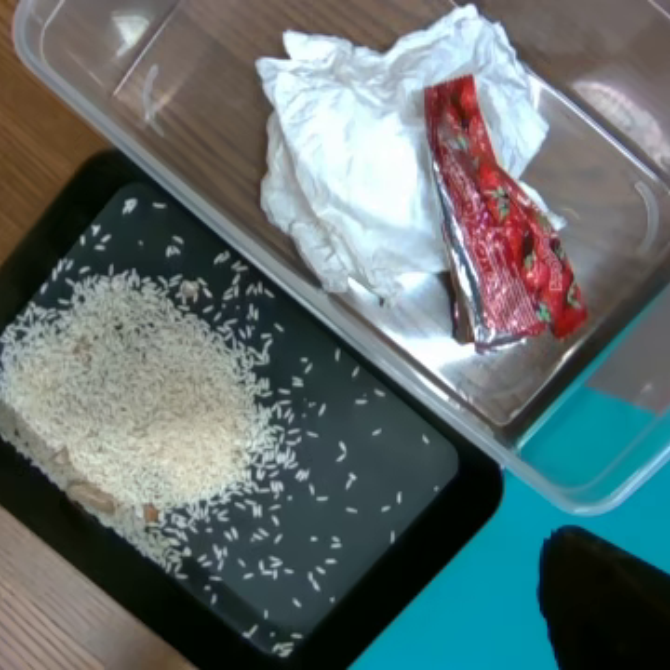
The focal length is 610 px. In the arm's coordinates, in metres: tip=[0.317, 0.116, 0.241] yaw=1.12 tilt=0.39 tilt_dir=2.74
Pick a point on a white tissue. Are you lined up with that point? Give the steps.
White tissue: pixel (350, 201)
Where the gripper would land: (263, 368)
Gap right in the image ≈ 0.044 m
Gap up in the image ≈ 0.089 m
Image right, in the arm's axes = (cos(yaw), sin(yaw)) = (cos(1.12), sin(1.12)) = (0.436, 0.900)
Image up, in the arm's axes = (-sin(yaw), cos(yaw)) = (-0.900, 0.436)
Move = gap right × image right + gap up × image up = 0.044 × (0.436, 0.900) + 0.089 × (-0.900, 0.436) = (-0.061, 0.078) m
Target = tip + move = (0.317, 0.116) + (-0.061, 0.078) = (0.256, 0.194) m
Distance to move = √((-0.061)² + 0.078²) = 0.099 m
Lined up (within 0.02 m)? 0.099 ≥ 0.02, so no
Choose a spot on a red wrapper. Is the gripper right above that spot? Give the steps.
Red wrapper: pixel (510, 268)
Where the gripper would land: (263, 368)
Gap right in the image ≈ 0.118 m
Gap up in the image ≈ 0.055 m
Image right, in the arm's axes = (cos(yaw), sin(yaw)) = (cos(1.12), sin(1.12)) = (0.436, 0.900)
Image up, in the arm's axes = (-sin(yaw), cos(yaw)) = (-0.900, 0.436)
Move = gap right × image right + gap up × image up = 0.118 × (0.436, 0.900) + 0.055 × (-0.900, 0.436) = (0.002, 0.130) m
Target = tip + move = (0.317, 0.116) + (0.002, 0.130) = (0.319, 0.246) m
Distance to move = √(0.002² + 0.130²) = 0.130 m
Lined up (within 0.02 m)? 0.130 ≥ 0.02, so no
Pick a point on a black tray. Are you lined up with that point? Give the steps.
Black tray: pixel (334, 629)
Where the gripper would land: (263, 368)
Gap right in the image ≈ 0.042 m
Gap up in the image ≈ -0.151 m
Image right, in the arm's axes = (cos(yaw), sin(yaw)) = (cos(1.12), sin(1.12)) = (0.436, 0.900)
Image up, in the arm's axes = (-sin(yaw), cos(yaw)) = (-0.900, 0.436)
Move = gap right × image right + gap up × image up = 0.042 × (0.436, 0.900) + (-0.151) × (-0.900, 0.436) = (0.154, -0.028) m
Target = tip + move = (0.317, 0.116) + (0.154, -0.028) = (0.471, 0.088) m
Distance to move = √(0.154² + (-0.028)²) = 0.157 m
Lined up (within 0.02 m)? 0.157 ≥ 0.02, so no
